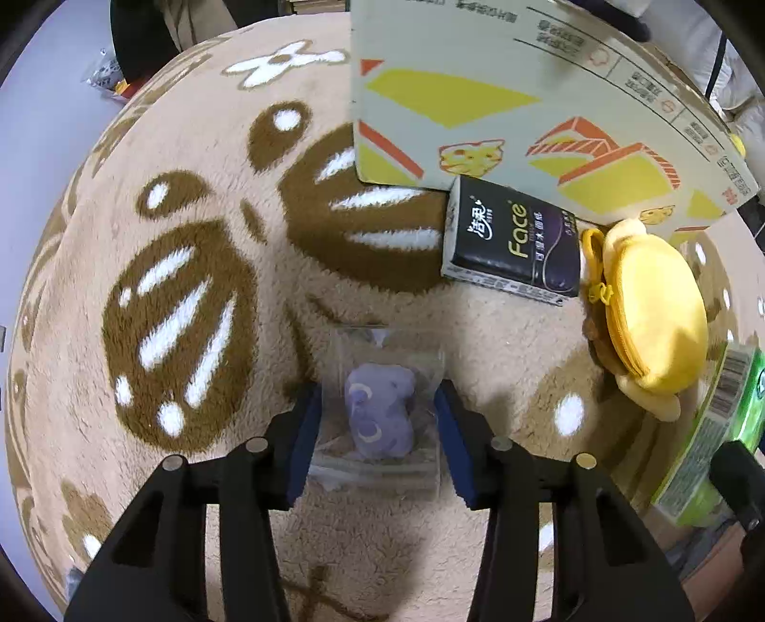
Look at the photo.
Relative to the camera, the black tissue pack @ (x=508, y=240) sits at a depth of 0.110 m.
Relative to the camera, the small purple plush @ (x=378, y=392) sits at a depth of 0.112 m.
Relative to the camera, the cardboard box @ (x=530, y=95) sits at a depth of 0.070 m.
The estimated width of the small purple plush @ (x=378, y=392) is 0.023 m.
